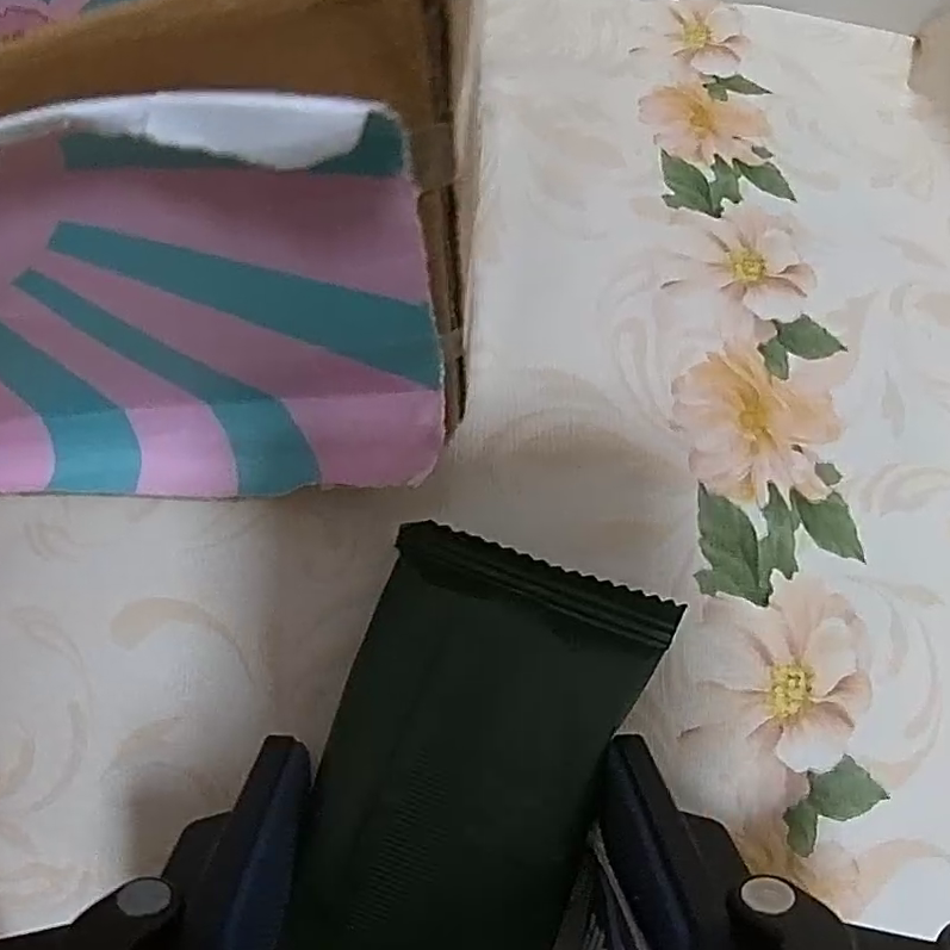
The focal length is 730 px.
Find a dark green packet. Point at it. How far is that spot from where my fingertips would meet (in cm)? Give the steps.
Where the fingertips would meet: pixel (455, 772), depth ≈ 12.9 cm
Dark green packet: pixel (496, 675), depth ≈ 11.6 cm
Forward = object depth − fingertip depth = 11.6 − 12.9 = -1.3 cm
Right of the fingertips ≈ 0.6 cm
Down from the fingertips ≈ -2.0 cm
Distance = √(forward² + right² + down²) = √((-1.3)² + 0.6² + (-2.0)²) = 2.5 cm
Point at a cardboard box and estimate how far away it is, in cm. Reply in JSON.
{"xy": [377, 29], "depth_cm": 5.1}
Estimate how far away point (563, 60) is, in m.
0.173
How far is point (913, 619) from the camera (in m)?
0.126
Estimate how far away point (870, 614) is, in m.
0.127
